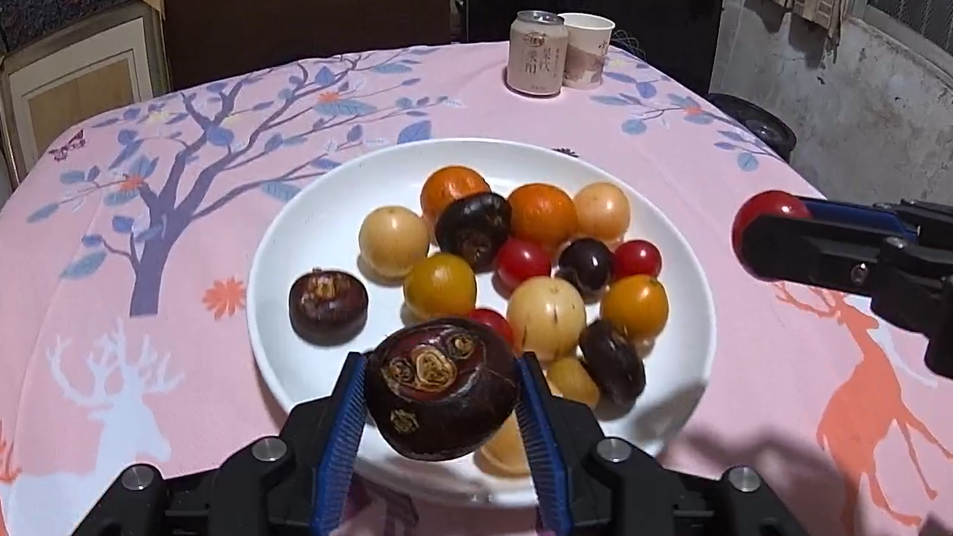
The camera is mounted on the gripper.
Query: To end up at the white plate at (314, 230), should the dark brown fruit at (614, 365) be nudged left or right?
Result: Left.
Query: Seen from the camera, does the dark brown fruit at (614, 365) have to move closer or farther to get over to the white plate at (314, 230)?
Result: Farther.
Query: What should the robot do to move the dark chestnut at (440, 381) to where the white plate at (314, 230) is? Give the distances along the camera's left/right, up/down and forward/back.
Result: Left 7.7 centimeters, up 4.5 centimeters, forward 16.5 centimeters.
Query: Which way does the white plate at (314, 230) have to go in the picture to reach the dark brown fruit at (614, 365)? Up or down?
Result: Down.
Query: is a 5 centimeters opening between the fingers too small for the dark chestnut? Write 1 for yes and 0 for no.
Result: 0
